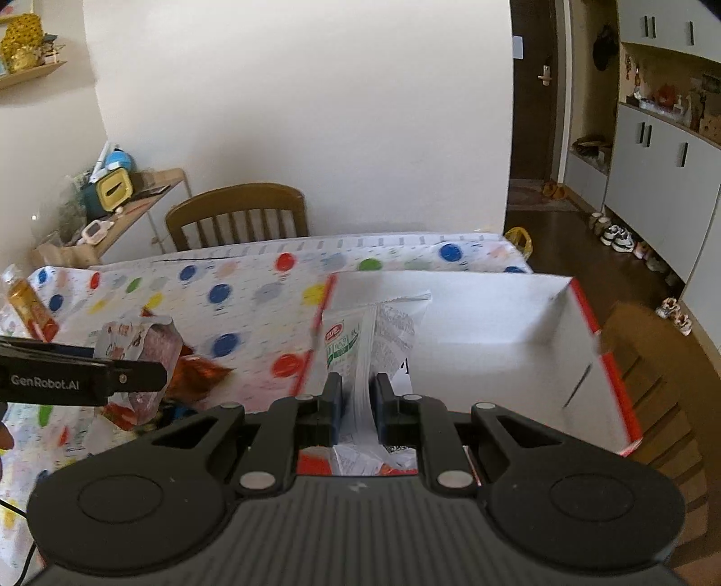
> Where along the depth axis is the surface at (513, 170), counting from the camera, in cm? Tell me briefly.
Somewhere near 258.2 cm.
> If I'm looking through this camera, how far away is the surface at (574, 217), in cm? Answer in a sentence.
The camera is 214.4 cm from the surface at (574, 217).
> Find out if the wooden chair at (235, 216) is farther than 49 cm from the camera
yes
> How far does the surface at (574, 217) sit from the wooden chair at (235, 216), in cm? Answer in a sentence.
It's about 239.2 cm.
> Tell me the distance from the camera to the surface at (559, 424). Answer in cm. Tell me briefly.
Estimated at 29.8 cm.
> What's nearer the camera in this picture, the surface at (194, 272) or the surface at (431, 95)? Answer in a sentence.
The surface at (194, 272) is the nearer one.
